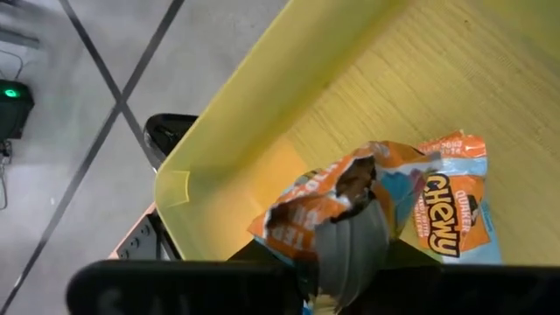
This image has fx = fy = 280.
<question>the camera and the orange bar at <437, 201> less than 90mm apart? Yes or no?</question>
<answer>no</answer>
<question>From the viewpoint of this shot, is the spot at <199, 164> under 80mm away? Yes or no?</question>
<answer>no</answer>
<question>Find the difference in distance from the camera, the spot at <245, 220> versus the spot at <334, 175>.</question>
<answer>approximately 114mm</answer>
